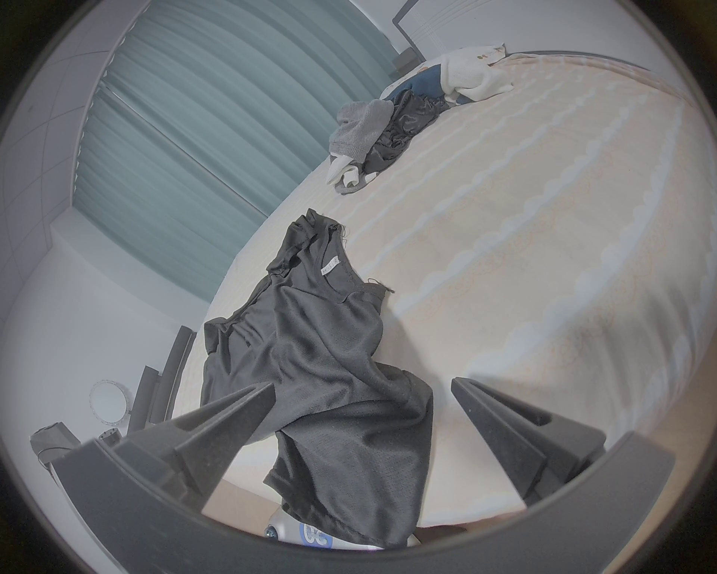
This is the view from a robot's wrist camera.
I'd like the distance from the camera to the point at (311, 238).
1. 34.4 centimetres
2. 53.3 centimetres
1.
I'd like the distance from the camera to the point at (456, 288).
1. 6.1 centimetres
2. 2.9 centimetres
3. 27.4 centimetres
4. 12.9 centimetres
4.
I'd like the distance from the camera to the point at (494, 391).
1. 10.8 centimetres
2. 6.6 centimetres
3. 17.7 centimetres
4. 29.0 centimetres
2.
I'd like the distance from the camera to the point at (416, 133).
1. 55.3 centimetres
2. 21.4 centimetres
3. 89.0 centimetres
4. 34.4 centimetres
4.
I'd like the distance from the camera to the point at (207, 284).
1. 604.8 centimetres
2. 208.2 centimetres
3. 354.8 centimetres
2.
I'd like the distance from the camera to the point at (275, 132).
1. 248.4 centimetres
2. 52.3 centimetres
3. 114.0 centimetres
3.
